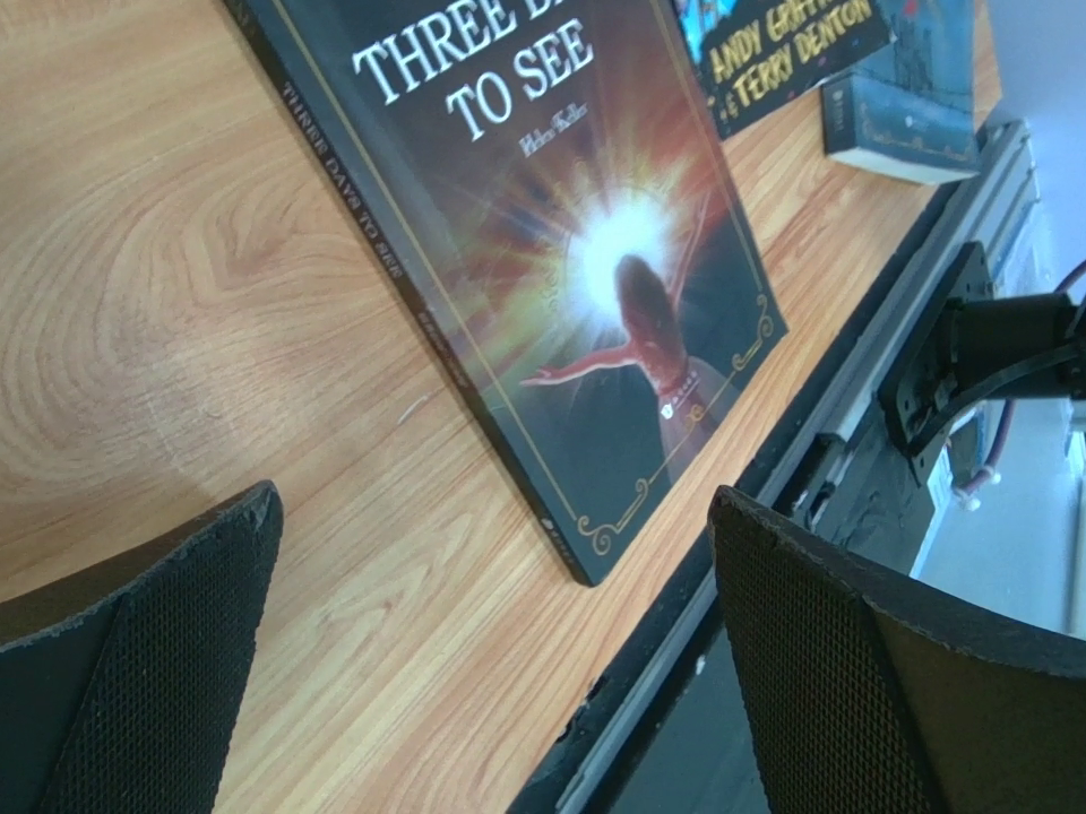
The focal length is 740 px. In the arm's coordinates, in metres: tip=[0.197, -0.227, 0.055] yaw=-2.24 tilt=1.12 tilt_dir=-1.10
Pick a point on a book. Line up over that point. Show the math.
Book: pixel (499, 117)
Where the gripper would land: (365, 499)
Gap right in the picture ≈ 0.030 m
Gap up in the picture ≈ 0.107 m
Picture right, in the arm's axes = (cos(yaw), sin(yaw)) = (cos(-2.24), sin(-2.24)) = (-0.620, -0.784)
Picture up, in the arm's axes = (-sin(yaw), cos(yaw)) = (0.784, -0.620)
Move = gap right × picture right + gap up × picture up = 0.030 × (-0.620, -0.784) + 0.107 × (0.784, -0.620) = (0.065, -0.090) m
New position = tip + move = (0.197, -0.227) + (0.065, -0.090) = (0.262, -0.317) m
Length of the move = √(0.065² + (-0.090)²) = 0.111 m
Lined up before the move (within 0.02 m)? 0.111 ≥ 0.02, so no
